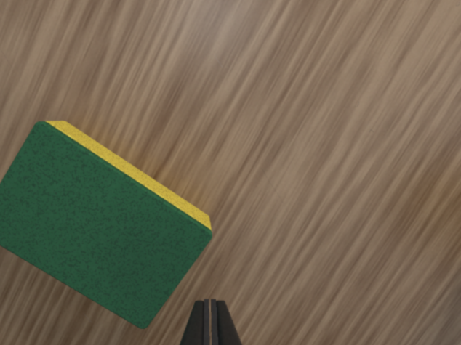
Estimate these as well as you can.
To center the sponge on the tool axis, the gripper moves 6.1 centimeters left and 1.7 centimeters up.
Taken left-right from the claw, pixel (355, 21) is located 8.3 centimeters right.
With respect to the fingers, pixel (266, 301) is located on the right.
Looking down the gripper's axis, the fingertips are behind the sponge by 5.5 centimeters.
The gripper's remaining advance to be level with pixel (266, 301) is 9.3 centimeters.
